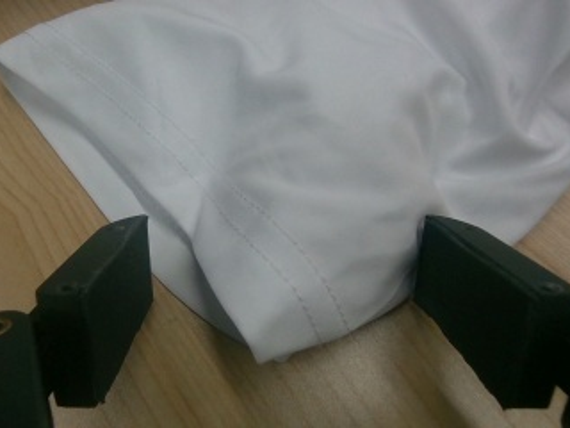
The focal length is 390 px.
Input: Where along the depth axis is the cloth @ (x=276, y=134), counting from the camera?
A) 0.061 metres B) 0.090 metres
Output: B) 0.090 metres
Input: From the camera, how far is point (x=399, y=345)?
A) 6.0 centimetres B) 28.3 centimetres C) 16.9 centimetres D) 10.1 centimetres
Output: D) 10.1 centimetres
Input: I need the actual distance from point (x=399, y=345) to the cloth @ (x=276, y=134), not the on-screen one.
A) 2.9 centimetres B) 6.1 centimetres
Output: B) 6.1 centimetres
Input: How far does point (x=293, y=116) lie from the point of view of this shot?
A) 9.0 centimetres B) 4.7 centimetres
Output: A) 9.0 centimetres
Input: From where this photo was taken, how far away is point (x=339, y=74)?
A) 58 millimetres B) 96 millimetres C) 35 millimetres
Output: B) 96 millimetres
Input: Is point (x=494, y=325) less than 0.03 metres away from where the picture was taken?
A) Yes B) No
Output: B) No
